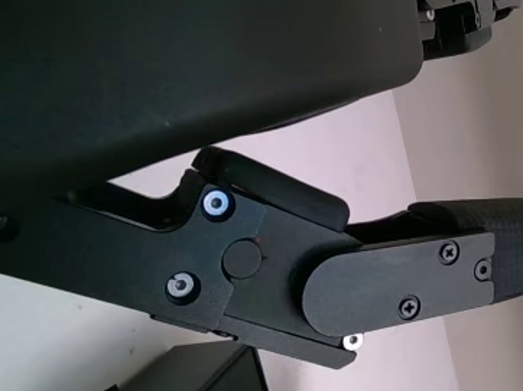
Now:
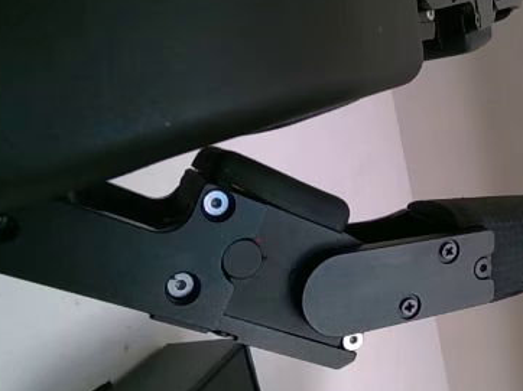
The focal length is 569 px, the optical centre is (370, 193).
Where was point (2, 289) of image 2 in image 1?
[3, 292]
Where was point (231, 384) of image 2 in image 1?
[239, 385]
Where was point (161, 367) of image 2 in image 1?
[167, 369]
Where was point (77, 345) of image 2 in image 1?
[81, 349]
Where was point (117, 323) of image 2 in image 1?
[122, 326]
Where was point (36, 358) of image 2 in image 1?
[40, 363]
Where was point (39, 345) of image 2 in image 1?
[43, 349]
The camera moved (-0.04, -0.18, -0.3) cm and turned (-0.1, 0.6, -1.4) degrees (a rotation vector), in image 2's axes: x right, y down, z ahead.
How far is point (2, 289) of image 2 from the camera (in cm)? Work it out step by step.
Match in image 1: (3, 292)
Lens distortion: small
With the camera's turn undone = (3, 292) rotated by (0.1, -0.6, 1.4) degrees = (-8, 283)
Disparity in x = -8 - 2 = -10 px
Pixels from centre = -8 - 370 = -378 px
Depth = (focal length * move right - pixels from centre * move ahead) / disparity = (569 * (-0.04) - (-378) * (-0.3)) / (-10) = (-22.76 - 113.4) / (-10) = -136.16 / (-10) = 13.6 cm
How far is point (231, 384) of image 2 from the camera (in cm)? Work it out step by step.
Match in image 1: (239, 385)
Lens distortion: small
With the camera's turn undone = (239, 385) rotated by (0.1, -0.6, 1.4) degrees = (228, 381)
Disparity in x = 228 - 231 = -3 px, too small to triangulate
Depth by eye ~ 17.3 cm
